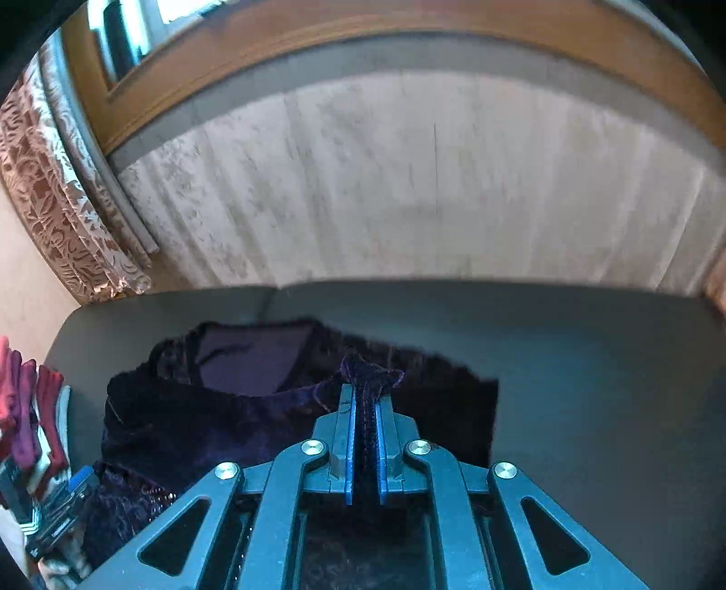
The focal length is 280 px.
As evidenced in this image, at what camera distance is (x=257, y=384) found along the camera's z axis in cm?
23.7

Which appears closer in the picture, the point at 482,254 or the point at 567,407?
the point at 567,407

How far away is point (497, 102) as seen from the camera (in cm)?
22.0

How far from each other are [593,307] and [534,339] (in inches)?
4.72

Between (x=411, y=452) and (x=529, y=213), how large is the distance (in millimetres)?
377

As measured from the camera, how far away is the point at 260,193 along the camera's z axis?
15.85 inches

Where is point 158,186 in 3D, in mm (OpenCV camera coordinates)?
(-425, -265, 404)

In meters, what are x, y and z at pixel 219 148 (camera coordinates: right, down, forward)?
(-0.233, -0.267, 0.339)

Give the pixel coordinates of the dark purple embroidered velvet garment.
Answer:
[254,422]

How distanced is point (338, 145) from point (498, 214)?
0.240 metres

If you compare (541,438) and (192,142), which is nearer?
(541,438)

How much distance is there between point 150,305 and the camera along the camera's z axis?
41.6cm

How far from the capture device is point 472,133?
0.857 ft

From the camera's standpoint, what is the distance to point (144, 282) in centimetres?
44.4

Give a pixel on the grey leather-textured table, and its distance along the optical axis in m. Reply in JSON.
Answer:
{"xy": [590, 386], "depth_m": 0.221}

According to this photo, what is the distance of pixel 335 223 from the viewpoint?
1.400 ft

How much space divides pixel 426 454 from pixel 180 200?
59.6cm

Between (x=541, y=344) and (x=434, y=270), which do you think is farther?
(x=434, y=270)

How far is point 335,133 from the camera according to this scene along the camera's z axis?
30.5 centimetres
